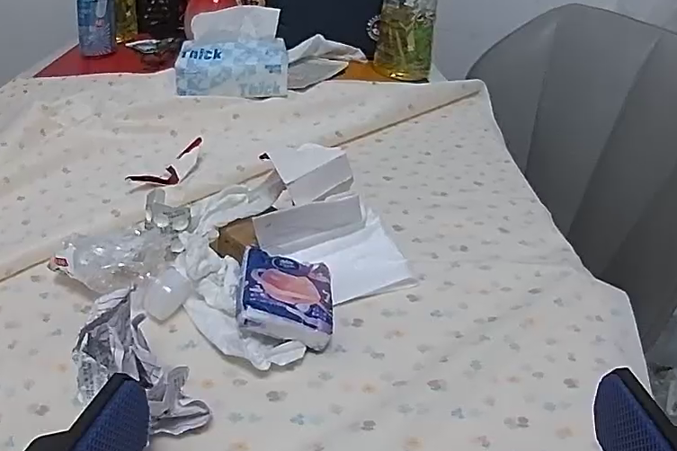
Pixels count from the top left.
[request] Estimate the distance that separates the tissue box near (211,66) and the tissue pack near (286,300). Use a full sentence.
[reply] A straight line from the tissue box near (211,66) to the tissue pack near (286,300) would be 16.0 inches long.
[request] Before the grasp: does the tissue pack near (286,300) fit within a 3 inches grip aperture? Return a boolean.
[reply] true
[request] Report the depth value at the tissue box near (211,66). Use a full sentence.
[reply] From where the picture was taken, the tissue box near (211,66) is about 24.3 inches away.
